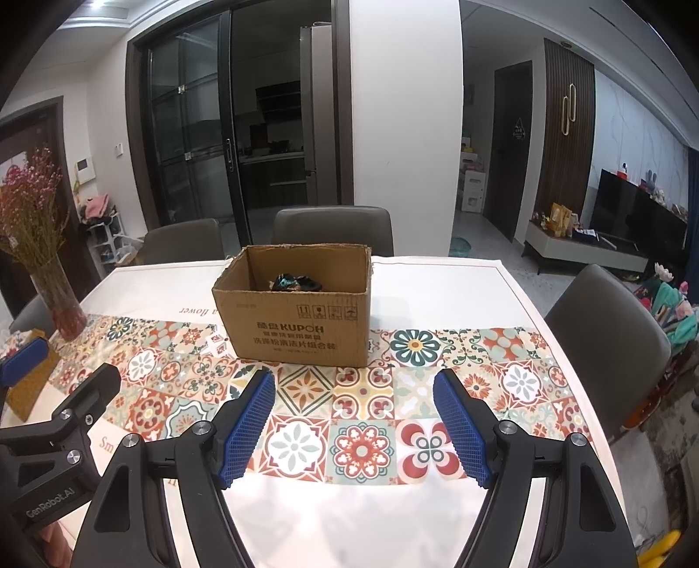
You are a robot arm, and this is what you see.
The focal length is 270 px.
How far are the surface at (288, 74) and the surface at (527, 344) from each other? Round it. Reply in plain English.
The distance is about 3.72 m.
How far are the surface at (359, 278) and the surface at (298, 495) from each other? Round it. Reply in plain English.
The distance is about 0.37 m.
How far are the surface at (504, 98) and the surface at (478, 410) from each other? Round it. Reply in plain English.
The distance is about 3.71 m.
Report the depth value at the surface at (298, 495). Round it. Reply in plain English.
Estimated at 0.26 m.
